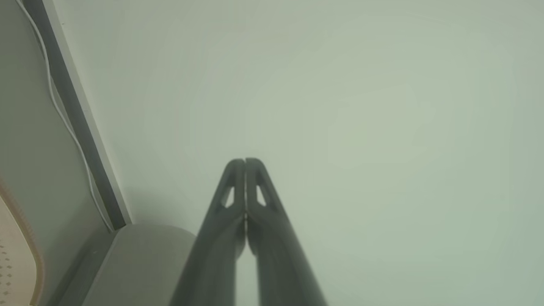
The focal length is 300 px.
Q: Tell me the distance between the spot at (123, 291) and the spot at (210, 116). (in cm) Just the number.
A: 44.6
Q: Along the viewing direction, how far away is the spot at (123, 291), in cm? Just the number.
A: 61.6
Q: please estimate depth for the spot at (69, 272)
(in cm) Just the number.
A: 71.2
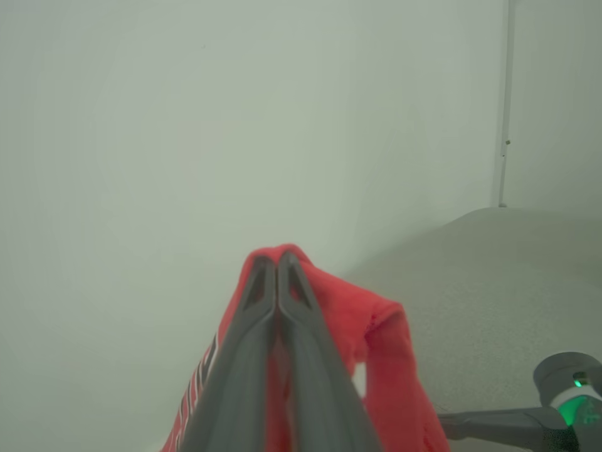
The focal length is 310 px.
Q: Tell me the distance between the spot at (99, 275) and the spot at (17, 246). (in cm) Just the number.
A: 13.1
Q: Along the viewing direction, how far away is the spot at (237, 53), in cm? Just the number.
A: 62.9
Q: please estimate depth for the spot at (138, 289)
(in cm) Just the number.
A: 57.2
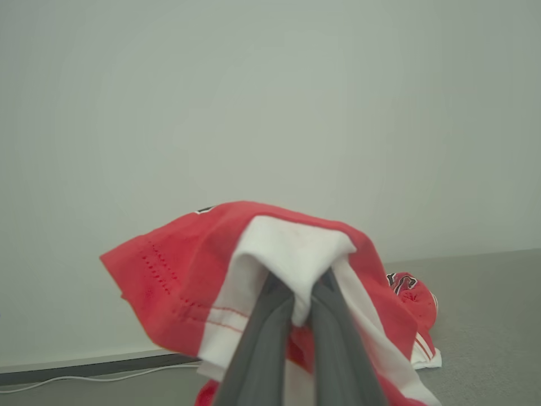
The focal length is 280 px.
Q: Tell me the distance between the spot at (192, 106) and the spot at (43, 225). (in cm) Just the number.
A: 47.5
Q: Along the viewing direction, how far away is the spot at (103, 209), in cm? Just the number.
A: 73.8
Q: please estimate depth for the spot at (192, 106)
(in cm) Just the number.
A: 71.4
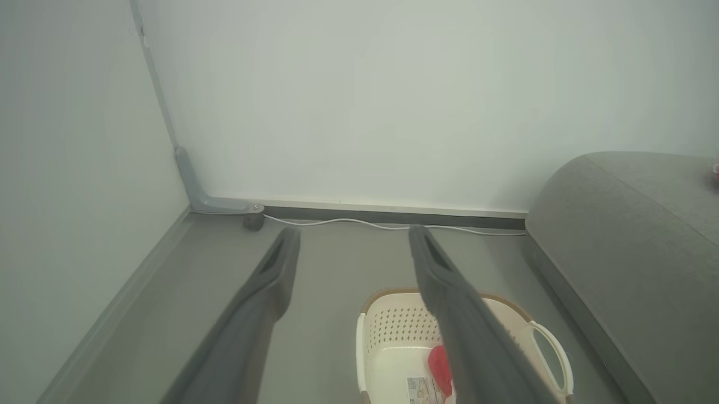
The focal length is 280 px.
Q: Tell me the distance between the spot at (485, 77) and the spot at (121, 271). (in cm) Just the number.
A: 91.3
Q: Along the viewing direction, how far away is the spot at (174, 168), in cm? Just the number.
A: 70.3
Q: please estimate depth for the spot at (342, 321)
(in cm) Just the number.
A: 59.8
